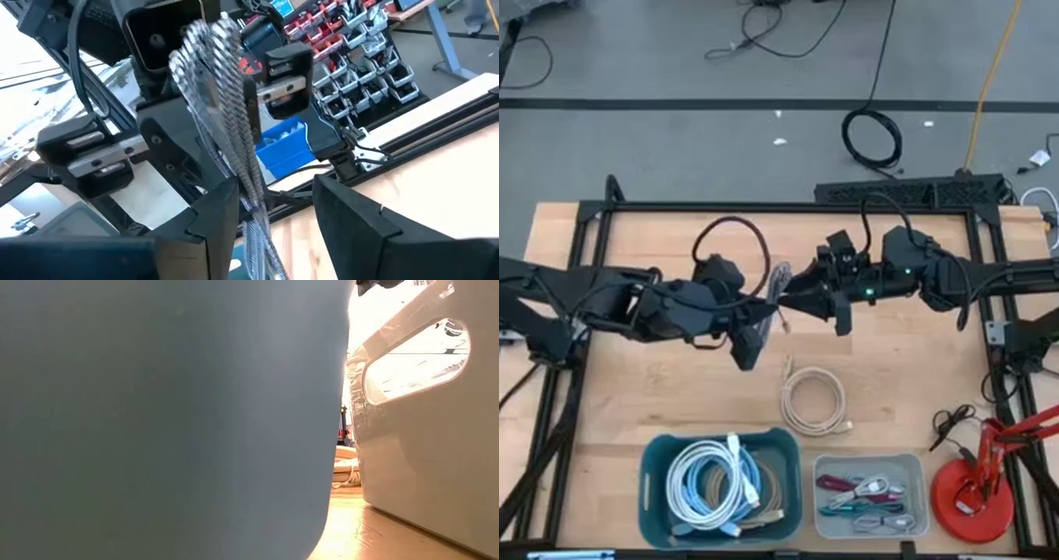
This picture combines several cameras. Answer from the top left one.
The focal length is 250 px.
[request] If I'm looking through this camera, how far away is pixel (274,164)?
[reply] 228.5 cm.
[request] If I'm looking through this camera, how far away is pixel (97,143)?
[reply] 16.2 cm.
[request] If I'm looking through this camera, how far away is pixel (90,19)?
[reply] 18.1 cm.
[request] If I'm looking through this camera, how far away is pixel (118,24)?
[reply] 18.9 cm.
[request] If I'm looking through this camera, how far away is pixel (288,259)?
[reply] 51.4 cm.
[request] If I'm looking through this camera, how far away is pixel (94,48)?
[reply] 19.5 cm.
